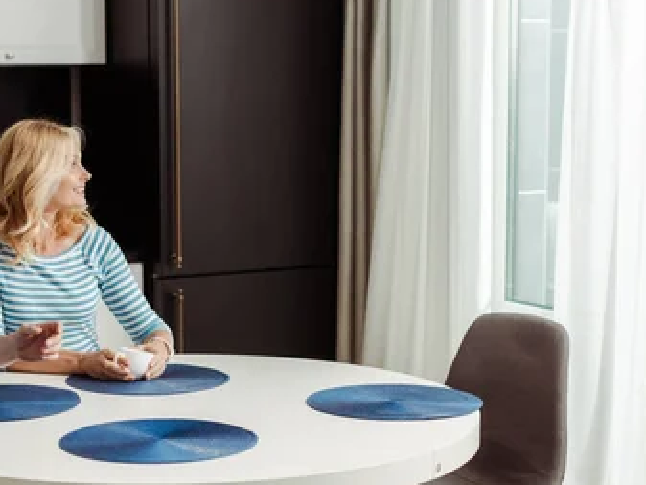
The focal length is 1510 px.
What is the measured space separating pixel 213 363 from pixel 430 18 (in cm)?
169

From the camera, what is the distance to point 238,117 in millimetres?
4825

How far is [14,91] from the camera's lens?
5.08 m

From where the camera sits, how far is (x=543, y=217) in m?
4.47

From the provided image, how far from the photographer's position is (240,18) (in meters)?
4.79

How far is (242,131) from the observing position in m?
4.84

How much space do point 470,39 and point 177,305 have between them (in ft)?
4.01

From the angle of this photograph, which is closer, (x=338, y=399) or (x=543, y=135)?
(x=338, y=399)

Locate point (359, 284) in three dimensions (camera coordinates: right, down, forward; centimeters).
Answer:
(12, 14, 506)

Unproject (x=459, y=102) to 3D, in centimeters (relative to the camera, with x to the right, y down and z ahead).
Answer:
(41, -42, 458)

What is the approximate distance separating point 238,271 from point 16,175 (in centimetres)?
150

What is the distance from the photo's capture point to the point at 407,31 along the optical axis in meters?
4.74

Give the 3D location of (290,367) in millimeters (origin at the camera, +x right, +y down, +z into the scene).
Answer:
(-73, 278, 3369)

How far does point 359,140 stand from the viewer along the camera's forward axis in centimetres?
496

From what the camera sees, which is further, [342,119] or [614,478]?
[342,119]

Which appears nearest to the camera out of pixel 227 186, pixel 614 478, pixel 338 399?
pixel 338 399

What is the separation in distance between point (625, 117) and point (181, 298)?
1.55 meters

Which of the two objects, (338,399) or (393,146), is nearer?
(338,399)

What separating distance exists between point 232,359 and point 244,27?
1643 millimetres

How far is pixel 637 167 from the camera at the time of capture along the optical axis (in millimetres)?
3944

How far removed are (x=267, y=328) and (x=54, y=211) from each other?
1.53 m

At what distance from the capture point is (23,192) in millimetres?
3476

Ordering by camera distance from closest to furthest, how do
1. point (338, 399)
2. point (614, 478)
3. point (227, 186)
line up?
point (338, 399)
point (614, 478)
point (227, 186)
